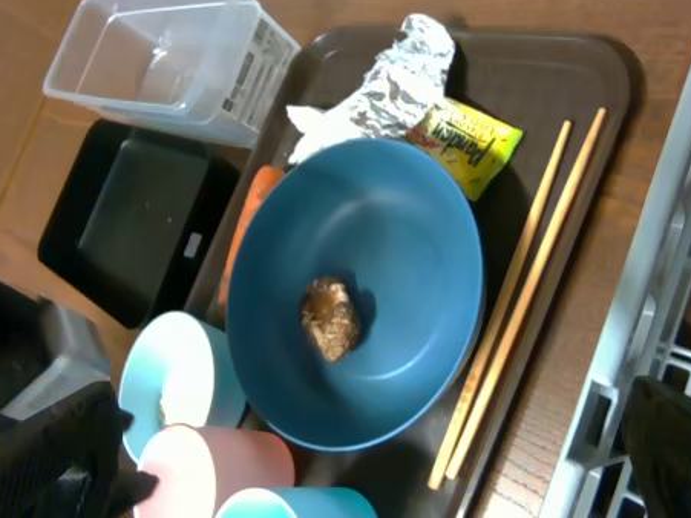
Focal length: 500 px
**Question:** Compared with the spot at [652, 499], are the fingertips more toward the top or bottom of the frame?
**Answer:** top

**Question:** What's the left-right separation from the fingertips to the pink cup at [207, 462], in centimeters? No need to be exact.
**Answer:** left by 10 centimeters

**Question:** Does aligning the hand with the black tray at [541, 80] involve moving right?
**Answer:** yes

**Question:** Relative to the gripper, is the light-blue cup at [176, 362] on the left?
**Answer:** yes

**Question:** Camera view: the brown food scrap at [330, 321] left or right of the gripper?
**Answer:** left

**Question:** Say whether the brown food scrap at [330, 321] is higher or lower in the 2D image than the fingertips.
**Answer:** higher

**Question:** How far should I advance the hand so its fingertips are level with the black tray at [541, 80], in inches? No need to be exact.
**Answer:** 11 inches

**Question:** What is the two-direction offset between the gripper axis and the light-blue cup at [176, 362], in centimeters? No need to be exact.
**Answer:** left by 17 centimeters / down by 20 centimeters

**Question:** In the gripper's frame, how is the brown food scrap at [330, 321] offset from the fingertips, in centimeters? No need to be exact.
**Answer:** left by 3 centimeters / down by 12 centimeters / forward by 22 centimeters

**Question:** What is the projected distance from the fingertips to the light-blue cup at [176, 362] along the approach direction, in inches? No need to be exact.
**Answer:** 11 inches

